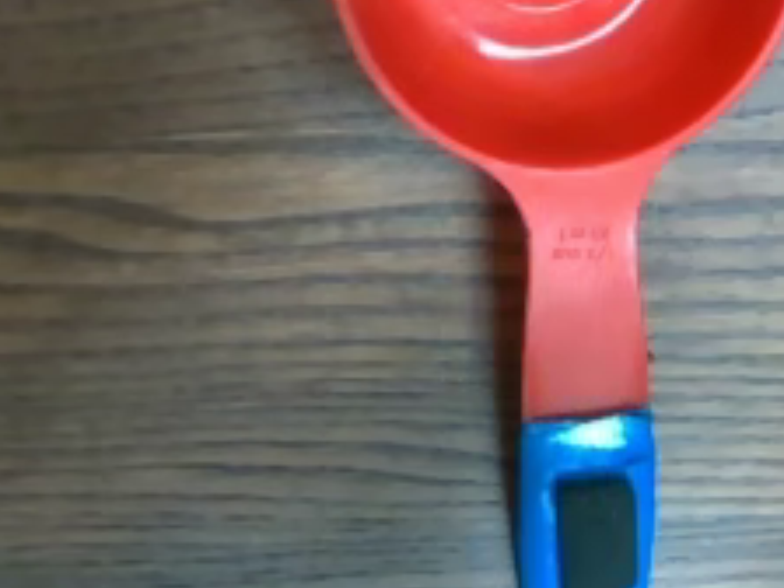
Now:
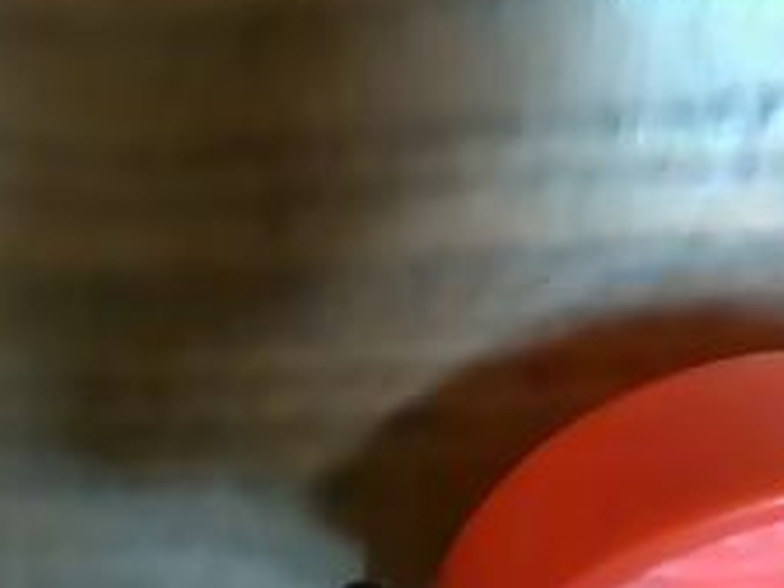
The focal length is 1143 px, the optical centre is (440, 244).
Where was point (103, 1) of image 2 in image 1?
out of view
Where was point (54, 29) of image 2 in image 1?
out of view
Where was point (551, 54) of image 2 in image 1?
out of view
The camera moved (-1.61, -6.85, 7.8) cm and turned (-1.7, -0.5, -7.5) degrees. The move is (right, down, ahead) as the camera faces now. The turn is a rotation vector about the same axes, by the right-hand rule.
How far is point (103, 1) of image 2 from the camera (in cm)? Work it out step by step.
Match in image 1: out of view, so can't triangulate
Estimated depth ≈ 8.9 cm
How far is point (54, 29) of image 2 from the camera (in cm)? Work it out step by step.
Match in image 1: out of view, so can't triangulate
Estimated depth ≈ 9.0 cm
